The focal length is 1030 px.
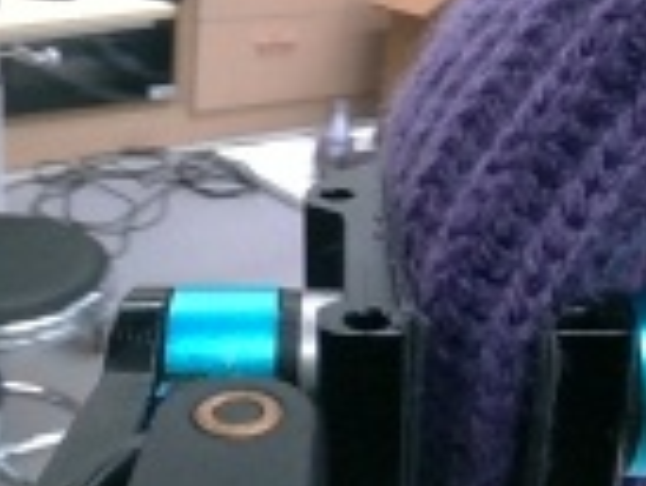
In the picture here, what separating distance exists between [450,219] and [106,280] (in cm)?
122.6

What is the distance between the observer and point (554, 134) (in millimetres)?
80

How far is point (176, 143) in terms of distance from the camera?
10.322 feet

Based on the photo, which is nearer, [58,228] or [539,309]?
[539,309]

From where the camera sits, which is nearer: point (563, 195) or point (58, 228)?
point (563, 195)

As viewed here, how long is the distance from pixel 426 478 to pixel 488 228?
2.3 cm

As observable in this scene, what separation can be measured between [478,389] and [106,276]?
1.23 m

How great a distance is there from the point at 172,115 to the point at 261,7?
438mm

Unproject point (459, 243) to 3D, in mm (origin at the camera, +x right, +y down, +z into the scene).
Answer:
(11, 0, 84)

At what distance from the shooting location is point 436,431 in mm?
88

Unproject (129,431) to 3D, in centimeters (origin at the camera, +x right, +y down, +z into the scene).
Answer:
(-1.4, 1.4, 7.6)

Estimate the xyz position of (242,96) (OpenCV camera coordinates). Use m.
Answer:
(-0.254, -0.464, 3.236)

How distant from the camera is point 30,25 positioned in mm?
1542

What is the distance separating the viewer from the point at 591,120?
0.258 feet

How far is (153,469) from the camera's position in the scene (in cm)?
6.4

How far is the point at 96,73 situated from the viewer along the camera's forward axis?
2.96m

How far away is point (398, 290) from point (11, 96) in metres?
2.87

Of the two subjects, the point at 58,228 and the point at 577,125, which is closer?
the point at 577,125

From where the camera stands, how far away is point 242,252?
8.041 feet

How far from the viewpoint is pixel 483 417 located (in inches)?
3.40
